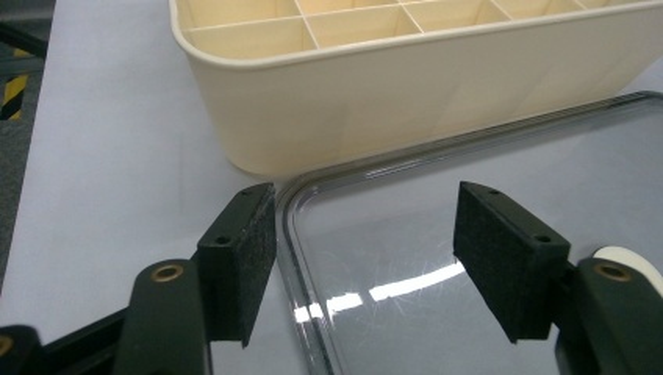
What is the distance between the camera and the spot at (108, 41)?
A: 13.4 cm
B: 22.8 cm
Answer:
B: 22.8 cm
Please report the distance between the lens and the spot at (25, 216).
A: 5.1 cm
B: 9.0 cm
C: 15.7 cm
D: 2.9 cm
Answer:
C: 15.7 cm
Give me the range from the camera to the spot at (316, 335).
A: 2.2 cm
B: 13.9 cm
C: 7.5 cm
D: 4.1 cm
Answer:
B: 13.9 cm
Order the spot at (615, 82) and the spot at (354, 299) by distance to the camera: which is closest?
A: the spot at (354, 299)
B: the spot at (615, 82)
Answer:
A: the spot at (354, 299)
